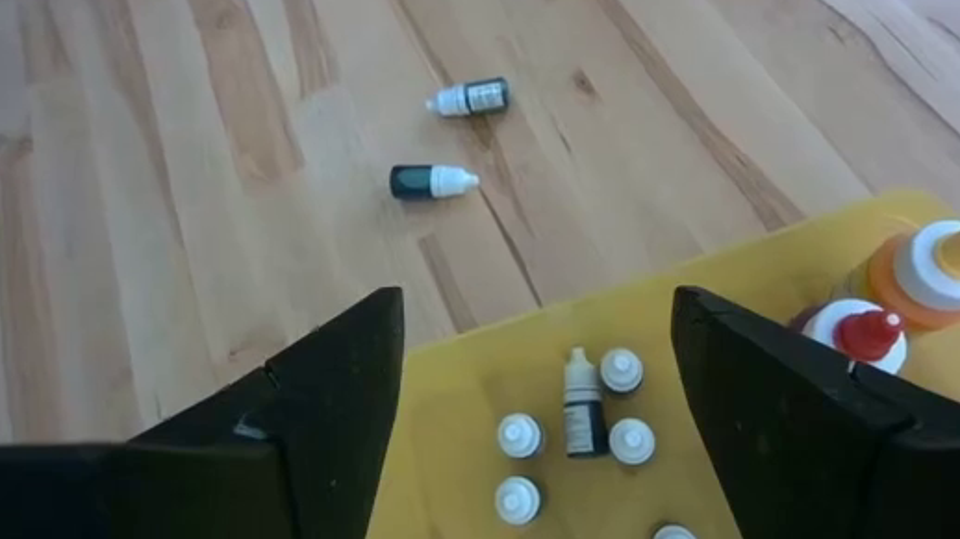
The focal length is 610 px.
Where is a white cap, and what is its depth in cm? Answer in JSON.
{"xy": [519, 499], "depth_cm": 23.6}
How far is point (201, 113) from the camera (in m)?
0.40
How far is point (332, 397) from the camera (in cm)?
7.1
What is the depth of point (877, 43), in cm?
33.3
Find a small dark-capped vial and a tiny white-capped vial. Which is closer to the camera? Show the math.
Small dark-capped vial: pixel (469, 99), depth ≈ 34.8 cm
Tiny white-capped vial: pixel (519, 430), depth ≈ 24.9 cm
Compare the depths: 24.9 < 34.8
Answer: tiny white-capped vial
